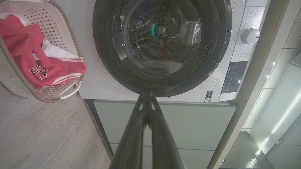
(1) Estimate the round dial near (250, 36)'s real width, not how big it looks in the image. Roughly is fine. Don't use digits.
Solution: six centimetres
